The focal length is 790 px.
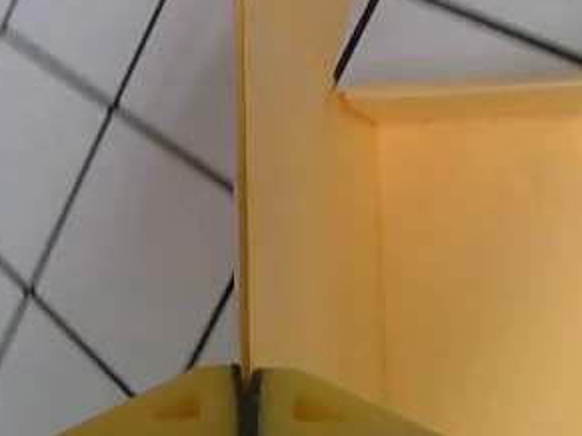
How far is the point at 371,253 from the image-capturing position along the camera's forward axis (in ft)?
0.885

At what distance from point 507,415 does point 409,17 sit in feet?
0.455

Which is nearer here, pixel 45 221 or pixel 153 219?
pixel 153 219

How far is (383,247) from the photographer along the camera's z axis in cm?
27.2

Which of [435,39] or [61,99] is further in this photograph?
[61,99]

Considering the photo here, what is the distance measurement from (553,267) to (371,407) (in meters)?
0.179

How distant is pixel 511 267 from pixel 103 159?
0.194m

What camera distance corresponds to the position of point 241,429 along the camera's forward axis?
78mm

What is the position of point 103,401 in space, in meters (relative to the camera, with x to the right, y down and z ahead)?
(-0.083, 0.079, 0.352)

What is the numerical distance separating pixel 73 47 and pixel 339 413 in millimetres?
333

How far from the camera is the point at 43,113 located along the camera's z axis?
15.22 inches

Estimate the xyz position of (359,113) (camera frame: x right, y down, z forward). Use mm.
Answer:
(22, -35, 259)

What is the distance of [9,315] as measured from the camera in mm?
389

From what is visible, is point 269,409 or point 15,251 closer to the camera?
point 269,409

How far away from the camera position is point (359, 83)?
296 millimetres

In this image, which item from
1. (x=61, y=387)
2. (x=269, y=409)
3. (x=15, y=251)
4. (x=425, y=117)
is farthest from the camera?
(x=15, y=251)

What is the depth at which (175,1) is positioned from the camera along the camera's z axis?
34.6 cm

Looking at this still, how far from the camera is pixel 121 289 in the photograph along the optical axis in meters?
0.351

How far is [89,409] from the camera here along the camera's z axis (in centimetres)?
35.6

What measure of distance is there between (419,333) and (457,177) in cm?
5.2

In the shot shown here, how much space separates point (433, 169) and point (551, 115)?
0.041 m

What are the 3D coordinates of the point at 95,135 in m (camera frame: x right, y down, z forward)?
(-0.092, -0.039, 0.366)

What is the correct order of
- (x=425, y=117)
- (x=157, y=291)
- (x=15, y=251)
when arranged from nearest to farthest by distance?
1. (x=425, y=117)
2. (x=157, y=291)
3. (x=15, y=251)
